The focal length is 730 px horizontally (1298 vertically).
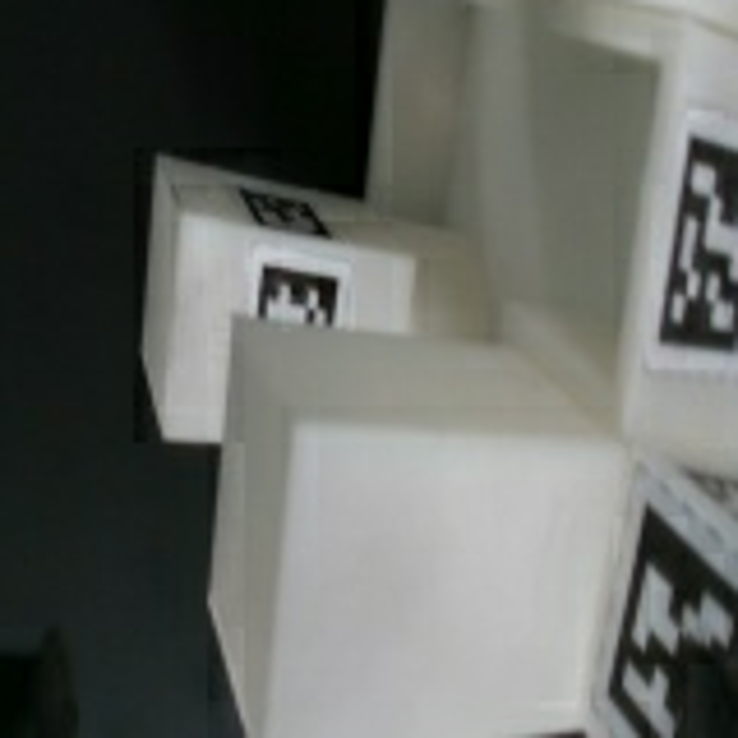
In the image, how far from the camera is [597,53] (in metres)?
0.166

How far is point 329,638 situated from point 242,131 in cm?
12.7

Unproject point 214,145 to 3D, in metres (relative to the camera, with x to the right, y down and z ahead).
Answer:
(-0.046, -0.037, 0.213)

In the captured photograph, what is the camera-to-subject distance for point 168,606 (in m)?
0.234

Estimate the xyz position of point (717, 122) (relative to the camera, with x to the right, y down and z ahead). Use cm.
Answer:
(5.8, -2.3, 12.5)

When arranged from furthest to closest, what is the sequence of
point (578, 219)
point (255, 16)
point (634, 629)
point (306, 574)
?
point (255, 16)
point (578, 219)
point (634, 629)
point (306, 574)

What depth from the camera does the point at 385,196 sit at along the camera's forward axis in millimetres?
217

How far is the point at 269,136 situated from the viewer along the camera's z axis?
8.44 inches

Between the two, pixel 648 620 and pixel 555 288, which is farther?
pixel 555 288

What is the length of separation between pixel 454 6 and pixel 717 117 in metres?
0.100

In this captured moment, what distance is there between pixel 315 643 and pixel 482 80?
13.0cm

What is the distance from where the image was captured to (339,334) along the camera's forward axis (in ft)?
0.427

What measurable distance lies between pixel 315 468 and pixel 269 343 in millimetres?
21

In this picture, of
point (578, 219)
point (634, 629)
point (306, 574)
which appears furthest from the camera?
point (578, 219)

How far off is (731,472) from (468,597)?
53 millimetres

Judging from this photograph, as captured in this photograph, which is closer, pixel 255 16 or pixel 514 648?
pixel 514 648

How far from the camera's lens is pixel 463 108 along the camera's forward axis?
0.709 feet

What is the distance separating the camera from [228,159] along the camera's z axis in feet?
0.702

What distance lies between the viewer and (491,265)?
202 mm

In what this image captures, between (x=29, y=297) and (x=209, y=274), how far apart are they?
0.258ft

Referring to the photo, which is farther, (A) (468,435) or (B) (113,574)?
(B) (113,574)

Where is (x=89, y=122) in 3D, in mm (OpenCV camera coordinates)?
(-81, -40, 207)

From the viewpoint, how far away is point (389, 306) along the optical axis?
18.9 centimetres
